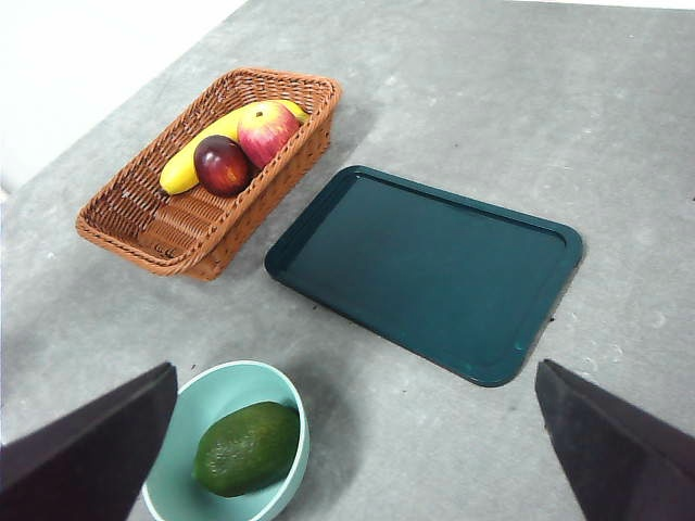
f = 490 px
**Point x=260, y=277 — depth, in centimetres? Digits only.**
49.3

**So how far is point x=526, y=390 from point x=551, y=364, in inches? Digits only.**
10.3

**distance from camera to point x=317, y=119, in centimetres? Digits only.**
51.9

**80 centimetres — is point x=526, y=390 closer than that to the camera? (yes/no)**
Yes

